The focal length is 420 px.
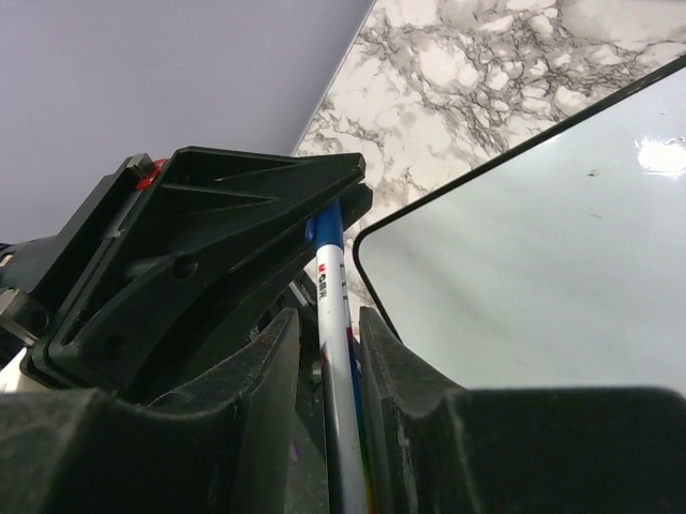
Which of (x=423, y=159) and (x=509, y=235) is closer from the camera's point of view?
(x=509, y=235)

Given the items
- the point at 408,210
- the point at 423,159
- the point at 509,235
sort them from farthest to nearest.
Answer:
1. the point at 423,159
2. the point at 408,210
3. the point at 509,235

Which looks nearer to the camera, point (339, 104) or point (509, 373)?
point (509, 373)

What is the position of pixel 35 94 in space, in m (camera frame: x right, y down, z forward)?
(-0.410, -0.218, 0.550)

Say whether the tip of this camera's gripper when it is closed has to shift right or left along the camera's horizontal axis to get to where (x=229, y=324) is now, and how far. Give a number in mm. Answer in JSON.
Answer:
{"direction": "left", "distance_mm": 39}

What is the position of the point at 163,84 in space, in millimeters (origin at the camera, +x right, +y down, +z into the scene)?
(-272, -261, 621)

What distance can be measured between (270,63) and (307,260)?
2.003 ft

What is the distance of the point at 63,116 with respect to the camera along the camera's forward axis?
0.58m

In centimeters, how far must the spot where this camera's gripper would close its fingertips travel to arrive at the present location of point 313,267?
50.7

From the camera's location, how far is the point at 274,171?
6.95 inches

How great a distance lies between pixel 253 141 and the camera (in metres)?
0.75

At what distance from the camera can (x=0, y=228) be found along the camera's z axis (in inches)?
24.41

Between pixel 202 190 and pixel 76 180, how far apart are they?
59.9 cm

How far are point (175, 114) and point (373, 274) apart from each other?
0.49 metres

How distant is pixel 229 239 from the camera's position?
0.15m

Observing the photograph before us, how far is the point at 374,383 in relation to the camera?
0.08 metres

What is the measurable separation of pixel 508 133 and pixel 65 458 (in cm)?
49.4

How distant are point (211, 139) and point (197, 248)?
2.046 ft

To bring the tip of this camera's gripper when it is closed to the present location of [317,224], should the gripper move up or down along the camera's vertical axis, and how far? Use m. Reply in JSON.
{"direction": "up", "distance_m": 0.033}

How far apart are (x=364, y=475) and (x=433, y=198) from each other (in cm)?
23.0

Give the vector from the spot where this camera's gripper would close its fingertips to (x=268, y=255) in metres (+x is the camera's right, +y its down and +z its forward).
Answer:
(-0.025, -0.021, 0.020)

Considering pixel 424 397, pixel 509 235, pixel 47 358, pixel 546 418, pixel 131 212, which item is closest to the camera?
pixel 546 418

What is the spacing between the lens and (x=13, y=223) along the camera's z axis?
0.62 m

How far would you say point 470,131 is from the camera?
1.618 feet

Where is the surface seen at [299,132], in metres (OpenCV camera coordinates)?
(-0.086, -0.237, 0.782)

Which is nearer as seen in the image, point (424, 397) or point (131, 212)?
point (424, 397)

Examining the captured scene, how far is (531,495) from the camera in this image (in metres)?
0.03
